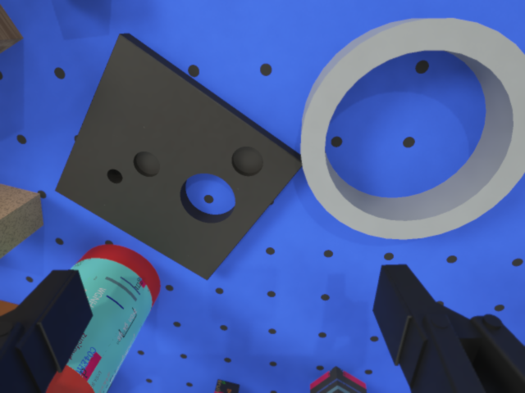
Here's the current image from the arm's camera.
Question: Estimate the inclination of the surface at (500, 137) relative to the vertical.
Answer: approximately 0°

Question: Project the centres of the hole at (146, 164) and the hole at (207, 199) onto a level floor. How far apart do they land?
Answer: approximately 0.037 m

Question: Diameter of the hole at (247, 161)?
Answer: approximately 0.016 m

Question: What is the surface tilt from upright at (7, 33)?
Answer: approximately 0°

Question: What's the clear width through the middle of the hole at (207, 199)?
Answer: approximately 0.031 m

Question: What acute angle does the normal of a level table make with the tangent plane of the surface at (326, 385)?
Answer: approximately 0°

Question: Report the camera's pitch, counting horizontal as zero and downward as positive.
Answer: approximately 62°

